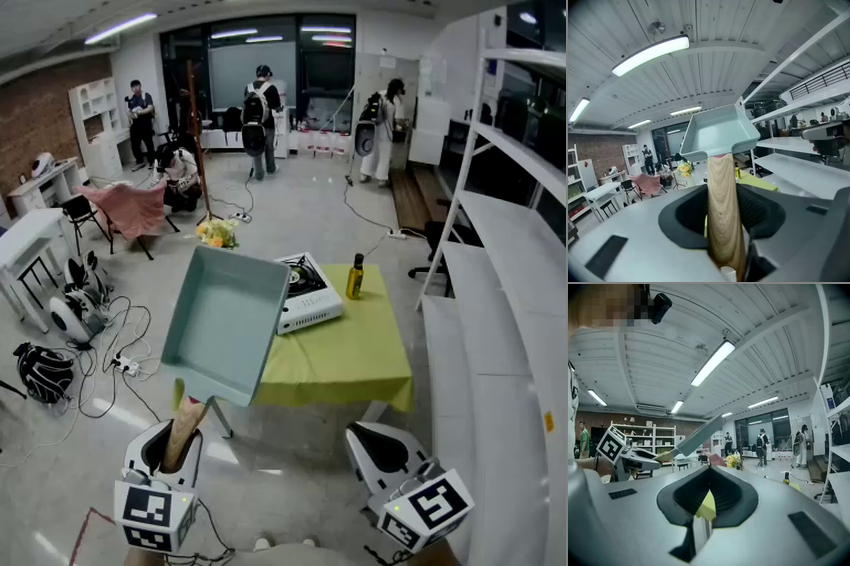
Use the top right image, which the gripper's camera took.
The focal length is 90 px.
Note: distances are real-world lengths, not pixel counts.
Q1. Straight-line distance, the spot at pixel 636,136 to the spot at pixel 721,73? A rough figure will do.
A1. Straight line: 5.6m.

Q2. Estimate depth: the spot at pixel 738,173. A rough figure will do.
A2. Maybe 0.9m.

Q3. Estimate the real-world distance between the spot at pixel 644,163 and the spot at pixel 791,163. A rough figure will do.
A3. Looks like 6.1m.

Q4. Depth of the spot at pixel 636,136 from the viewer? A rough figure will do.
A4. It's 4.6m away.

Q5. Measure the spot at pixel 780,122 to the spot at pixel 747,75, straight line. A rough figure will do.
A5. Around 5.2m, point to point.

Q6. How far is the spot at pixel 747,75 from me, looking through this camera? A rough figure will do.
A6. Maybe 2.1m.

Q7. What's the range from the camera to the spot at pixel 791,163? A rough figure will do.
A7. 1.0m from the camera.

Q8. How far away does the spot at pixel 644,163 sit from the point where this was shot? A rough figure will do.
A8. Looks like 4.4m.

